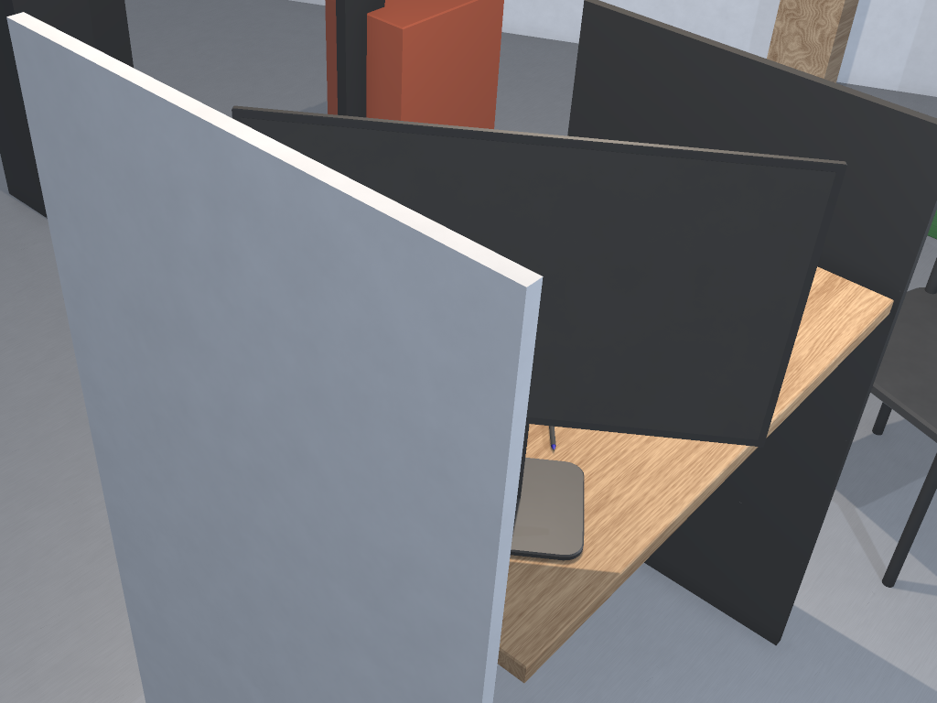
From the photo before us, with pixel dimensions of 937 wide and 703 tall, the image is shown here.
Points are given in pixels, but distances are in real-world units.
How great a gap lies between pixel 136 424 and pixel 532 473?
0.513 metres

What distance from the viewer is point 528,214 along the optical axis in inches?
46.61

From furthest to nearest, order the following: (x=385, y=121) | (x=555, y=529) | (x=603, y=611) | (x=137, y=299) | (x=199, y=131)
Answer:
(x=603, y=611) → (x=555, y=529) → (x=137, y=299) → (x=385, y=121) → (x=199, y=131)

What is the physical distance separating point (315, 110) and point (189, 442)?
312.6 cm

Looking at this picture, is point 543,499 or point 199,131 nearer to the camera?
point 199,131

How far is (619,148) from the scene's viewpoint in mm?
1129

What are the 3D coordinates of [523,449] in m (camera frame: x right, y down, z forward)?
(0.069, 0.122, 1.403)

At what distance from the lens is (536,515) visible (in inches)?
56.43

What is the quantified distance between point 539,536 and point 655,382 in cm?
25.4

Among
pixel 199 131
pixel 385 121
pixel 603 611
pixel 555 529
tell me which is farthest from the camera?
pixel 603 611

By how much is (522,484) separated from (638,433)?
17.4cm

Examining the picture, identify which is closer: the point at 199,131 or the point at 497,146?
the point at 199,131

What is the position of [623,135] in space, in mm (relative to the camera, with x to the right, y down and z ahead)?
(287, -401, 2093)

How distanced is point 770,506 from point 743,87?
0.856 meters

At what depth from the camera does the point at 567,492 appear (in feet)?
4.822

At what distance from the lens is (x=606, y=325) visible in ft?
4.144

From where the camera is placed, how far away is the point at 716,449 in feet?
5.133

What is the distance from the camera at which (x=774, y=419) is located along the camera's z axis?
1.624 meters

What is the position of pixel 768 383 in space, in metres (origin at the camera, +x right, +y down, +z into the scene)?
(0.343, 0.036, 1.293)

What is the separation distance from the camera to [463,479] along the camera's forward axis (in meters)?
1.012

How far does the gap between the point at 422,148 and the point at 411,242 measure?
0.865ft

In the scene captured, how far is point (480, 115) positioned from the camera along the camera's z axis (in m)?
3.566

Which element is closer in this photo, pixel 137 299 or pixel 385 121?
pixel 385 121
